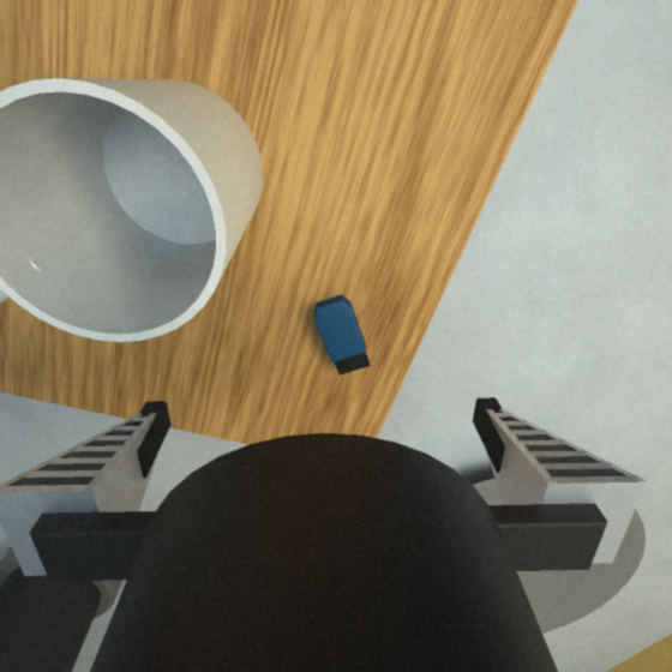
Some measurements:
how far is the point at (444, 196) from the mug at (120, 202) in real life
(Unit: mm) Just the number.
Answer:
163
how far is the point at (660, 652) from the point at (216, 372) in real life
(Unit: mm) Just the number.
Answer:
511
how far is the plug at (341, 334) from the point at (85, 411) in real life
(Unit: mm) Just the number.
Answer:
177
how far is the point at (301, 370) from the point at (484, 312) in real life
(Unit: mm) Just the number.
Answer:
115
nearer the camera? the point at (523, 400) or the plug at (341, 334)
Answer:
plug at (341, 334)
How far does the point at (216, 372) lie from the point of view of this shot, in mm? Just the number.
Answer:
284
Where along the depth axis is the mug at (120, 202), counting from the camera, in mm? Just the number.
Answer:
229
